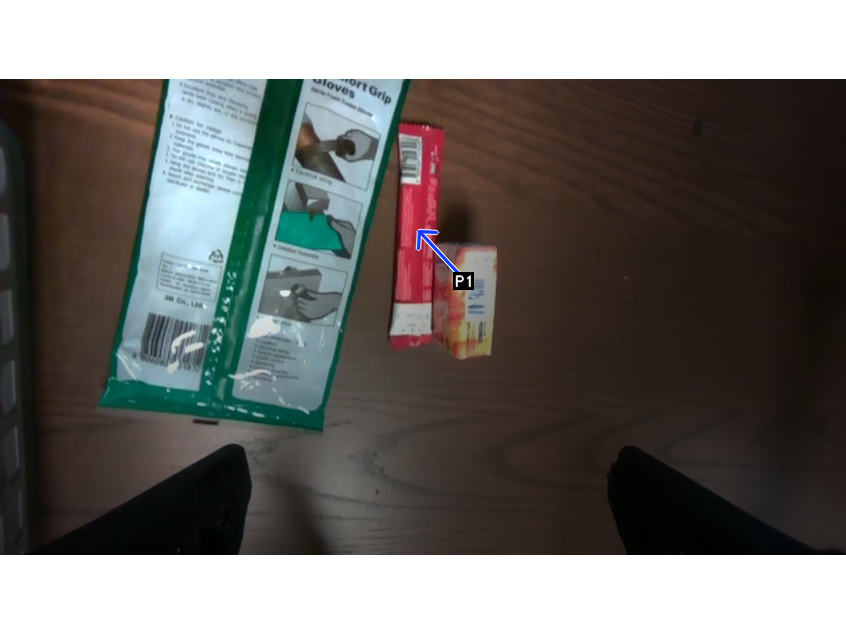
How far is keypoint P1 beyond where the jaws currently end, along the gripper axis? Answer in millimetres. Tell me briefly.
228 millimetres.

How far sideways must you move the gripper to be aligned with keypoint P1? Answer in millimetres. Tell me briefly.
Approximately 5 millimetres to the left.

